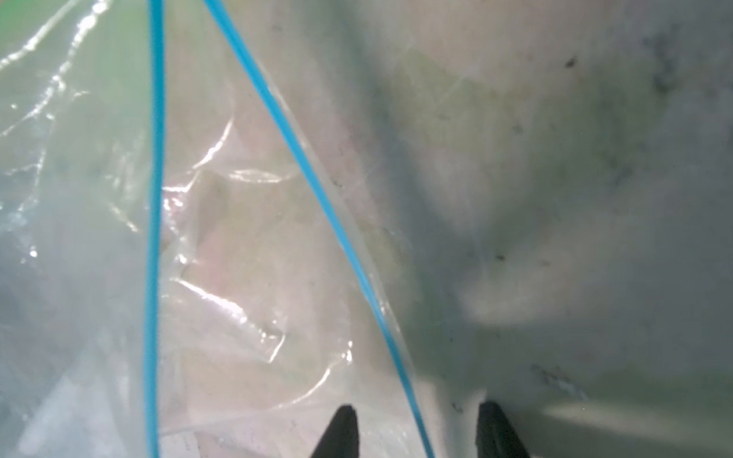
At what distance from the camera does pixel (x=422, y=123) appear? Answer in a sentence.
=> Relative to the camera, pixel (x=422, y=123) sits at a depth of 79 millimetres.
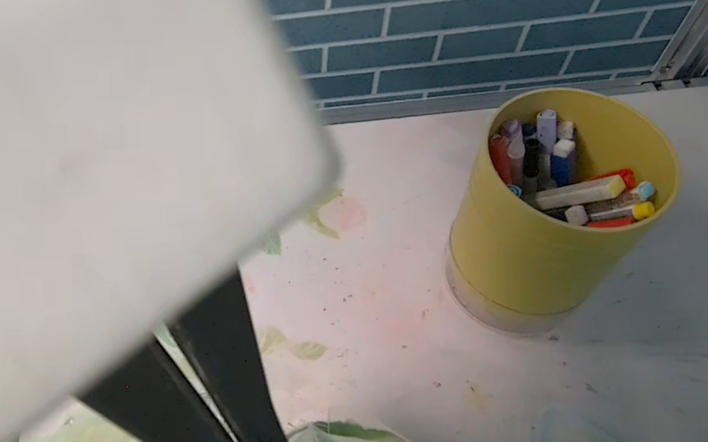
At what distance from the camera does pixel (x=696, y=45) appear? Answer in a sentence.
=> Relative to the camera, pixel (x=696, y=45) sits at a depth of 693 millimetres.
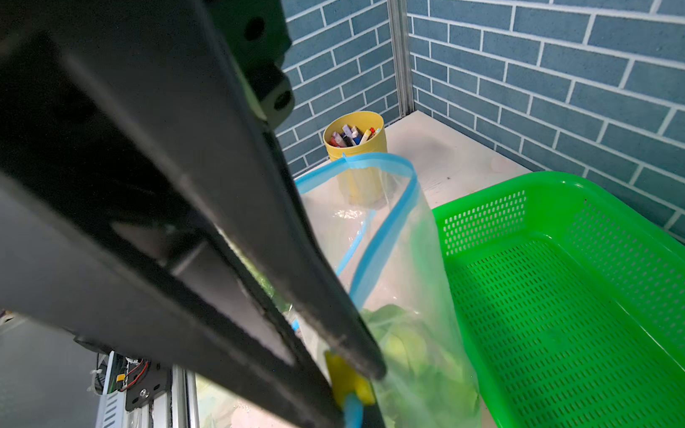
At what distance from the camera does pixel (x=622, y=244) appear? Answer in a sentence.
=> Relative to the camera, pixel (x=622, y=244) sits at a depth of 355 millimetres.
